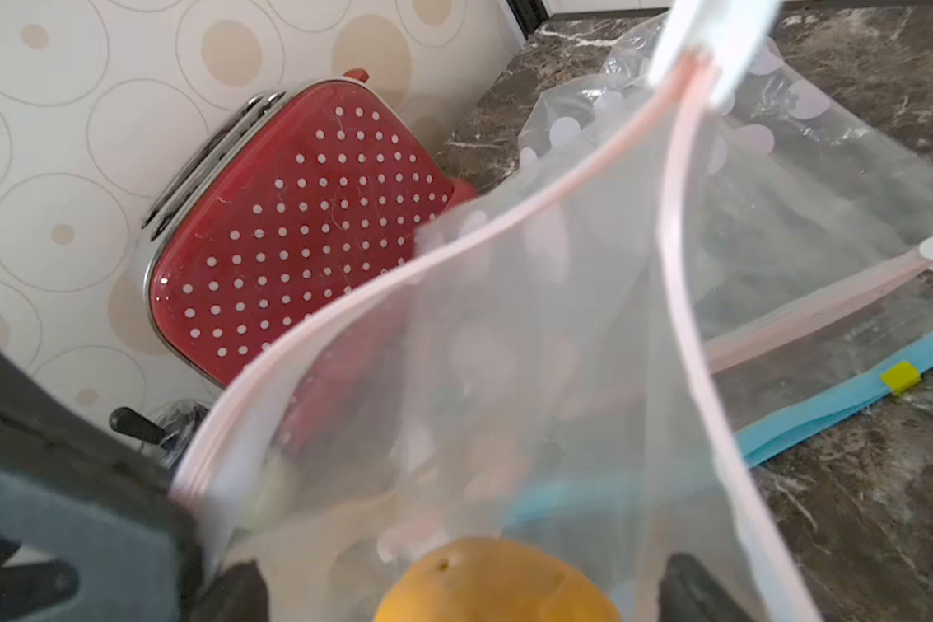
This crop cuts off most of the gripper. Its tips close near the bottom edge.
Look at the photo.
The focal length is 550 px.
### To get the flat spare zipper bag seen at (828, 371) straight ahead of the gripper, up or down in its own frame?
down

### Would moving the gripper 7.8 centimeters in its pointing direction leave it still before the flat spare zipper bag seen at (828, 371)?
yes

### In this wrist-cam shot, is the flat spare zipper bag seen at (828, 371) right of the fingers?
yes

